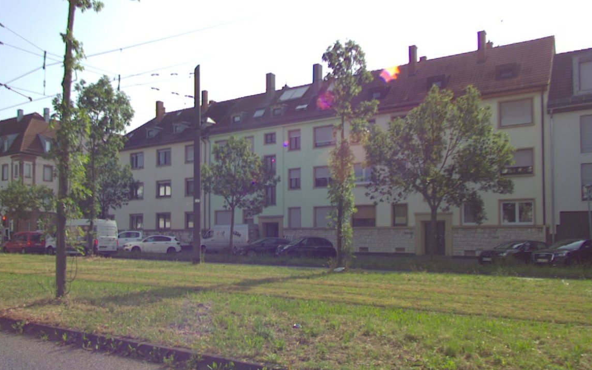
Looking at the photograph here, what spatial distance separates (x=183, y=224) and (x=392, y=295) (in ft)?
128

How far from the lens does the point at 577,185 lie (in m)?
33.7

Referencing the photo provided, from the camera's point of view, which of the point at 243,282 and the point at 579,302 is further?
the point at 243,282

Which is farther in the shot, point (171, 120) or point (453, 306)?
point (171, 120)

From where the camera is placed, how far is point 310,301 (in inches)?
371

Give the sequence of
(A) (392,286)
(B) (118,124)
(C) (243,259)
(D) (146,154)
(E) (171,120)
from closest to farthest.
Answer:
(A) (392,286) < (B) (118,124) < (C) (243,259) < (D) (146,154) < (E) (171,120)

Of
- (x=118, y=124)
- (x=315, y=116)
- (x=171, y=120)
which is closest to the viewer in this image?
(x=118, y=124)

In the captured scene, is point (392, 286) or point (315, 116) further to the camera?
point (315, 116)

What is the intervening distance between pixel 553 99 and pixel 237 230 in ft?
75.3

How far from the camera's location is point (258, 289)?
38.4ft

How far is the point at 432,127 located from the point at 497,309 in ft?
72.3

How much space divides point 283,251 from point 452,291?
18.6 m

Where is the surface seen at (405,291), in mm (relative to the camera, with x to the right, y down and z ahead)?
(2352, 2305, 11783)

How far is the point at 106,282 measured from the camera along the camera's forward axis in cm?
1334

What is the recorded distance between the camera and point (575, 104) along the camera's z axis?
111 feet

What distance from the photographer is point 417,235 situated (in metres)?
37.6

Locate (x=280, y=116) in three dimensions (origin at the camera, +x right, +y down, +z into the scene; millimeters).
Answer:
(-1480, -5694, 44897)

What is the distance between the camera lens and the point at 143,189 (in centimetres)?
5079

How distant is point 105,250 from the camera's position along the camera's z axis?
31709 mm

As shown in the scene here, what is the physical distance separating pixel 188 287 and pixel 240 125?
35.4 meters

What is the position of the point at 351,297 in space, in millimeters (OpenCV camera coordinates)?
(1060, 2166, 10334)

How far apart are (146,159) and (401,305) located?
45243 mm

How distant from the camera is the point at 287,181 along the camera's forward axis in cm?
4300
